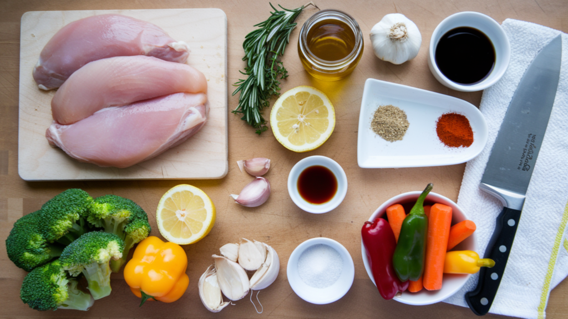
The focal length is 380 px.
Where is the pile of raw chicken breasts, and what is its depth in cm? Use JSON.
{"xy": [120, 91], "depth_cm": 43.4}
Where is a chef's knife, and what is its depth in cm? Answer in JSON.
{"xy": [515, 165], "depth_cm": 43.5}
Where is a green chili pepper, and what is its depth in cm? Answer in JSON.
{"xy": [411, 242], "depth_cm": 39.0}
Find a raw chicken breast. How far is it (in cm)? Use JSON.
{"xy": [132, 130], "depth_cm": 43.4}
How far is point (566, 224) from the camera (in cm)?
43.9
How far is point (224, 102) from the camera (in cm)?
46.0
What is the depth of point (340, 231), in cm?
46.3
